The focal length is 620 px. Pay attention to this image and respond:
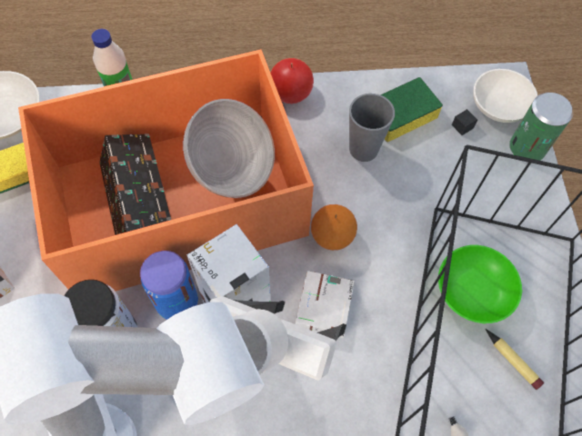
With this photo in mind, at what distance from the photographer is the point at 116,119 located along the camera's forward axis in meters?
1.014

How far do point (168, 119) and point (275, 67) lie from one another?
0.212 meters

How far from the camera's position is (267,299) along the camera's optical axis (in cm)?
88.0

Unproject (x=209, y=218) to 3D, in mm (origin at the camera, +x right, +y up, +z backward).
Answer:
(-114, -1, -865)

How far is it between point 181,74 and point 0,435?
59.3 cm

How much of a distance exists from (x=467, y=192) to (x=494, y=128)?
0.148 m

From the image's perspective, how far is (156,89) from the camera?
3.220 ft

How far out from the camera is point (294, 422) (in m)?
0.895

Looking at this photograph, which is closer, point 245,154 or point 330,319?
point 330,319

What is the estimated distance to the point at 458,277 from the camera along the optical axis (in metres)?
0.994

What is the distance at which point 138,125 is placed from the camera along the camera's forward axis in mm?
1046

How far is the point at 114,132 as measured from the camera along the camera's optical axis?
1.041 m

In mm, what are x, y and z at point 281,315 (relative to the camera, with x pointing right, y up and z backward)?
(-15, -152, -966)

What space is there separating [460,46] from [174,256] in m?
1.489

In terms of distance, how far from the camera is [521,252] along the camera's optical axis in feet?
3.347

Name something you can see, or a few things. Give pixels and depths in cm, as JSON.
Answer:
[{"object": "marker", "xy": [516, 361], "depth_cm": 92.3}, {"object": "can", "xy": [541, 125], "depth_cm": 100.3}, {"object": "bowl", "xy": [482, 284], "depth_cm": 98.9}]

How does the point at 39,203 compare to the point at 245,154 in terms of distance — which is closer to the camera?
the point at 39,203

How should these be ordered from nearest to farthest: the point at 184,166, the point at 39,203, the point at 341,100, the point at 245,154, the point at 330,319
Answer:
the point at 39,203 < the point at 330,319 < the point at 245,154 < the point at 184,166 < the point at 341,100
